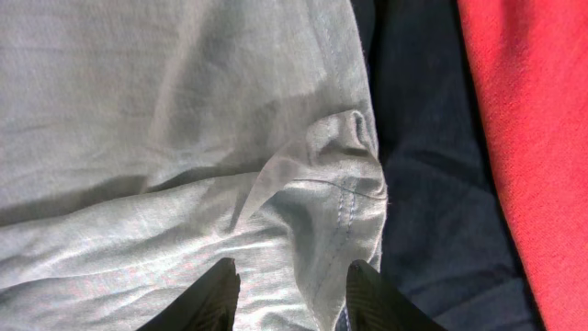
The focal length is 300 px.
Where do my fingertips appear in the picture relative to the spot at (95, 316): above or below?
The fingertips appear above the spot at (95, 316) in the picture.

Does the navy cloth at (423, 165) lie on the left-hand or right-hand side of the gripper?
From what I can see, right.

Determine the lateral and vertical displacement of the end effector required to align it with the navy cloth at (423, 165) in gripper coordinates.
It's 0.05 metres right and 0.02 metres up.

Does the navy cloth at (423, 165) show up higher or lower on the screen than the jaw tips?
In the photo, the navy cloth at (423, 165) appears higher than the jaw tips.

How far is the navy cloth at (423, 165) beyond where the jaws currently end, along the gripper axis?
About 0.04 metres, forward only.

